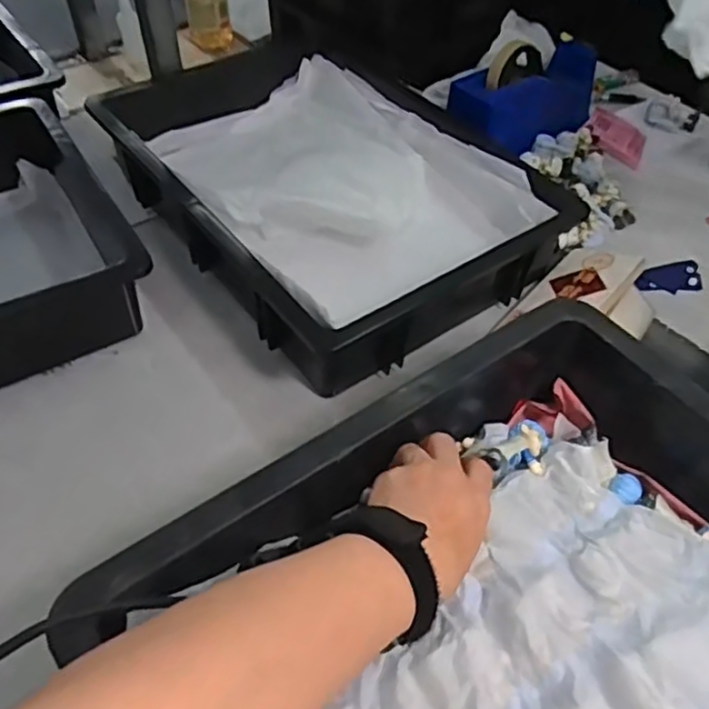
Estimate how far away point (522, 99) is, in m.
0.76
